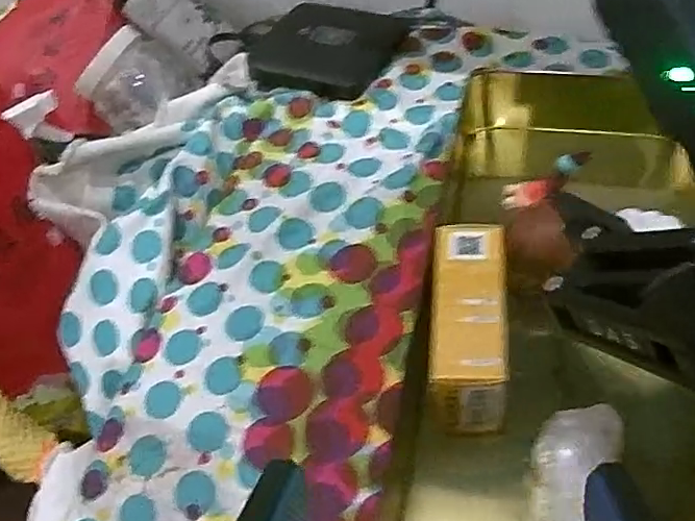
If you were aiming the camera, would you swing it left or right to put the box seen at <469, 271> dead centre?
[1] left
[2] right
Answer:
2
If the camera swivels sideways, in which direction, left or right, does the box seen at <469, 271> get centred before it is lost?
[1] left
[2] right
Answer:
2
